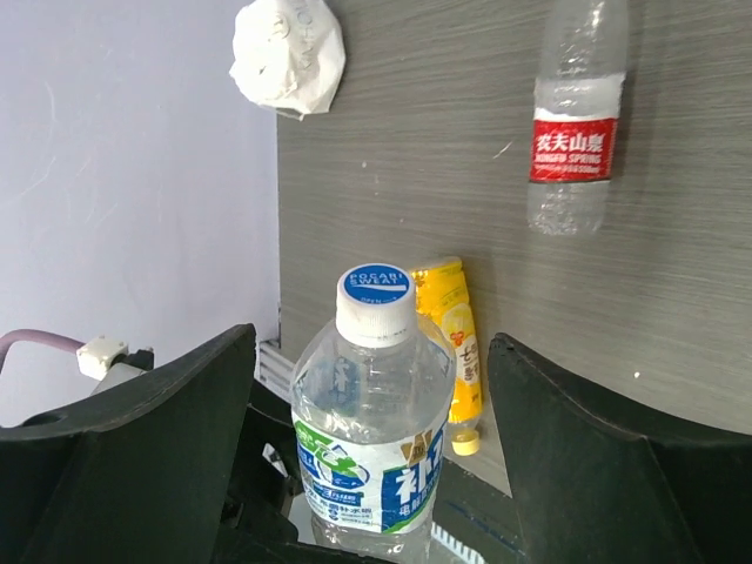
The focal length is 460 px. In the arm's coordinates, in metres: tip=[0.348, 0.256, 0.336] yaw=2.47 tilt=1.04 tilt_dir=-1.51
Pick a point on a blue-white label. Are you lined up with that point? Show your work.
Blue-white label: pixel (377, 284)
Where the gripper would land if lowered vertically: (677, 259)
Offset right in the picture ≈ -0.021 m
Offset up in the picture ≈ 0.012 m, after correcting for the viewing angle (in raw pixels, the point is below the landing spot)
Picture right, in the arm's axes = (cos(yaw), sin(yaw)) = (cos(2.47), sin(2.47)) = (-0.783, 0.622)
Picture up, in the arm's axes = (-sin(yaw), cos(yaw)) = (-0.622, -0.783)
Move = offset right × picture right + offset up × picture up = -0.021 × (-0.783, 0.622) + 0.012 × (-0.622, -0.783) = (0.009, -0.022) m
Goal = tip + move = (0.348, 0.256) + (0.009, -0.022) = (0.357, 0.234) m
Distance to move = √(0.009² + (-0.022)²) = 0.024 m
Lined up (within 0.02 m)? 0.024 ≥ 0.02, so no
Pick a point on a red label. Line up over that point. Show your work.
Red label: pixel (572, 152)
Where the gripper would land if lowered vertically: (677, 259)
Offset right in the picture ≈ -0.060 m
Offset up in the picture ≈ 0.081 m
Picture right, in the arm's axes = (cos(yaw), sin(yaw)) = (cos(2.47), sin(2.47)) = (-0.783, 0.622)
Picture up, in the arm's axes = (-sin(yaw), cos(yaw)) = (-0.622, -0.783)
Move = offset right × picture right + offset up × picture up = -0.060 × (-0.783, 0.622) + 0.081 × (-0.622, -0.783) = (-0.003, -0.101) m
Goal = tip + move = (0.348, 0.256) + (-0.003, -0.101) = (0.345, 0.155) m
Distance to move = √((-0.003)² + (-0.101)²) = 0.101 m
Already lined up (within 0.02 m)? 0.101 ≥ 0.02, so no
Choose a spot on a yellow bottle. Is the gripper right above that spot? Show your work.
Yellow bottle: pixel (440, 281)
Where the gripper would land if lowered vertically: (677, 259)
Offset right in the picture ≈ -0.192 m
Offset up in the picture ≈ -0.038 m
Picture right, in the arm's axes = (cos(yaw), sin(yaw)) = (cos(2.47), sin(2.47)) = (-0.783, 0.622)
Picture up, in the arm's axes = (-sin(yaw), cos(yaw)) = (-0.622, -0.783)
Move = offset right × picture right + offset up × picture up = -0.192 × (-0.783, 0.622) + (-0.038) × (-0.622, -0.783) = (0.174, -0.090) m
Goal = tip + move = (0.348, 0.256) + (0.174, -0.090) = (0.522, 0.166) m
Distance to move = √(0.174² + (-0.090)²) = 0.196 m
Lined up (within 0.02 m)? 0.196 ≥ 0.02, so no
